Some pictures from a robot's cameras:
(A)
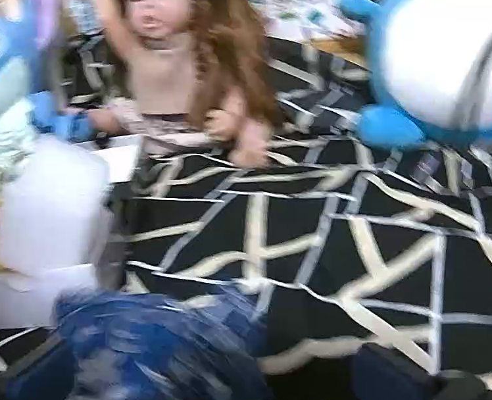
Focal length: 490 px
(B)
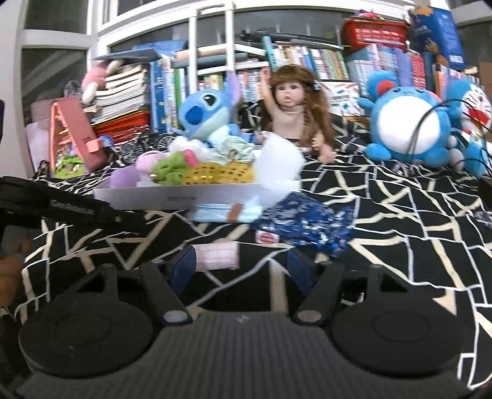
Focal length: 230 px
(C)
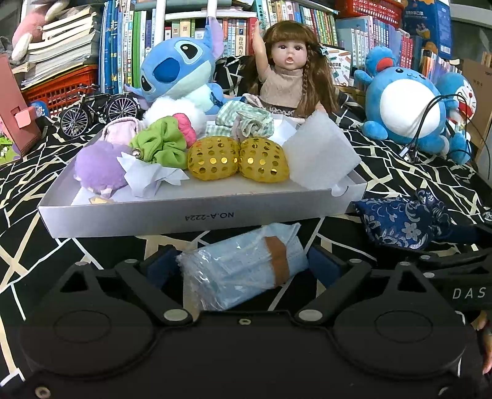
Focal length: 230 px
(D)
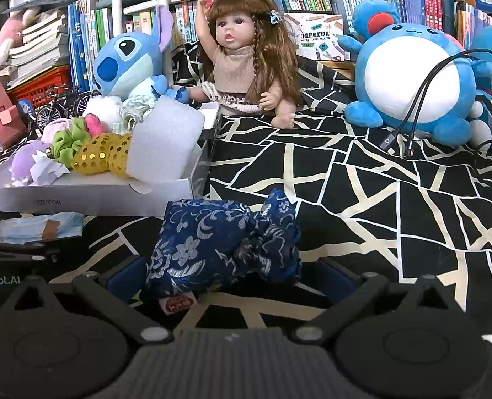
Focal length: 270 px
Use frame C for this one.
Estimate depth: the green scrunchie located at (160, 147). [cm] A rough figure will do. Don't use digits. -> twenty-four centimetres
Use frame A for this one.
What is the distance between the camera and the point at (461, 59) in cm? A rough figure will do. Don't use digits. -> thirty-six centimetres
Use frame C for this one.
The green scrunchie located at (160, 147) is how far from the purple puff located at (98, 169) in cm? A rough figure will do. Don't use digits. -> seven centimetres
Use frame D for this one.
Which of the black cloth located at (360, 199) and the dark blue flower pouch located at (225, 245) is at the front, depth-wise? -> the dark blue flower pouch
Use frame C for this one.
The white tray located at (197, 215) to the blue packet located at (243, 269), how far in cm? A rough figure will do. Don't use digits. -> six centimetres
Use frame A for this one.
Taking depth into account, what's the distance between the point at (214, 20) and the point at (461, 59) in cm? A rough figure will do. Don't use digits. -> twenty-two centimetres
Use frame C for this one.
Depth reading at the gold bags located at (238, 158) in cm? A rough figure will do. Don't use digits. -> twenty-four centimetres
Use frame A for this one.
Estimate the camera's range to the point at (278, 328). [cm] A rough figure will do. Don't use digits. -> twenty-two centimetres
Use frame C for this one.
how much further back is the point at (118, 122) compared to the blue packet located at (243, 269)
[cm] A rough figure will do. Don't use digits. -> thirteen centimetres
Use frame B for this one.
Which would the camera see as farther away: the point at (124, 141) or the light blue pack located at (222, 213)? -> the point at (124, 141)
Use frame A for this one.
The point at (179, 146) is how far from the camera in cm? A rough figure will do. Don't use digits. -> forty-seven centimetres
